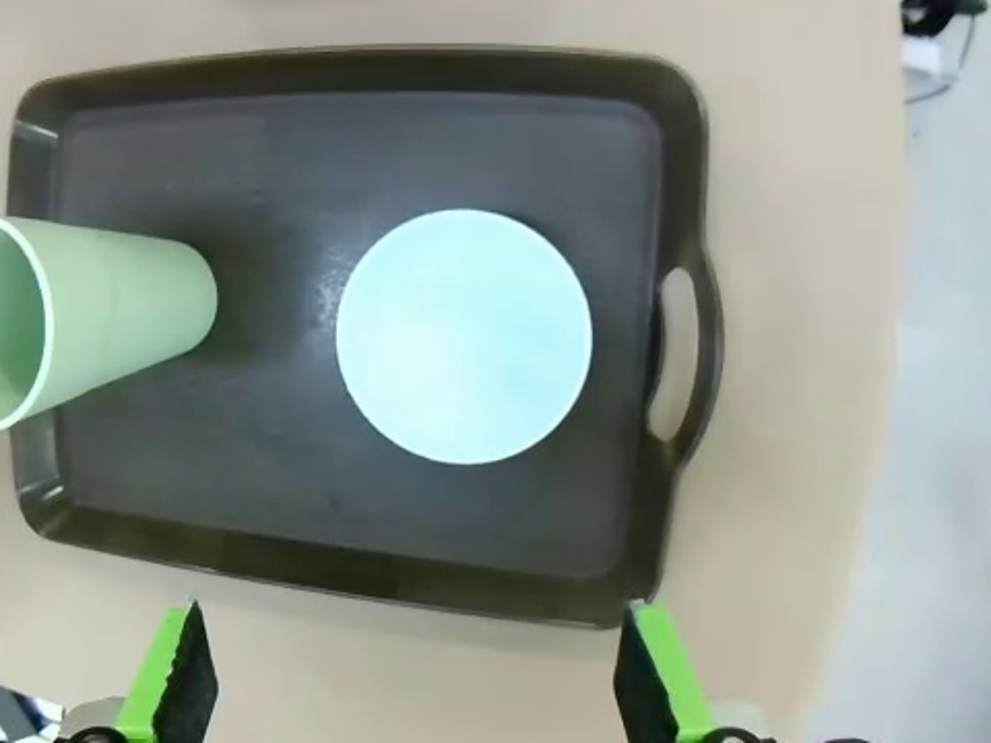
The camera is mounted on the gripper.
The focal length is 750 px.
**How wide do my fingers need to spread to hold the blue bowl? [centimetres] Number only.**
11.3

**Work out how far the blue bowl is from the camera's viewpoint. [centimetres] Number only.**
32.8

